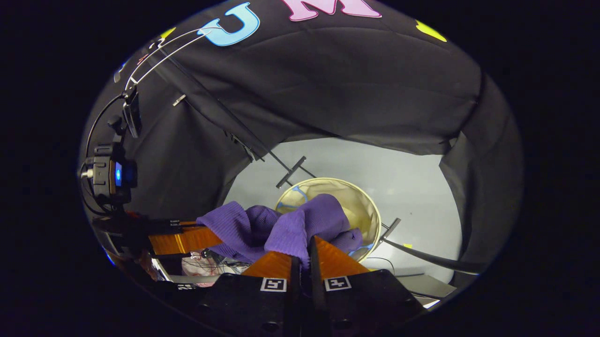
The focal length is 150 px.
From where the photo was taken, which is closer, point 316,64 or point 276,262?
point 276,262

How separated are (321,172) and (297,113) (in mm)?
408

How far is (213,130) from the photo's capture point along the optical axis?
2.609 feet

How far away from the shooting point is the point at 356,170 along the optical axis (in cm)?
81.4

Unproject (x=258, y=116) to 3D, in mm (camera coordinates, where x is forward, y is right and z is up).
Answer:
(728, -223, 335)

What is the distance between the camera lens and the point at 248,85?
552 mm

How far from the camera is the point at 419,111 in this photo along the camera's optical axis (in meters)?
0.513

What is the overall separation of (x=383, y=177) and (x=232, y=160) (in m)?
1.037

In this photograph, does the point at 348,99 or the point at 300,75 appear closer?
the point at 300,75

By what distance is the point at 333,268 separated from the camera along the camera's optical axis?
82 mm

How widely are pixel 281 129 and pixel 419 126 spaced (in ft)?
2.647

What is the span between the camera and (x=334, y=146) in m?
0.906

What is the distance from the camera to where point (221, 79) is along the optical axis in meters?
0.503

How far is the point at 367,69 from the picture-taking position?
41.3 cm

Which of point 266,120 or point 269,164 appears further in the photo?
point 269,164

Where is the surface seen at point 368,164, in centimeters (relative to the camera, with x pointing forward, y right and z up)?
(80.5, 39.0, 4.7)

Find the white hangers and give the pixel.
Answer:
(160, 49)

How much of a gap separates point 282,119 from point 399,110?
2.014 feet

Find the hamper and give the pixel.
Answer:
(374, 219)
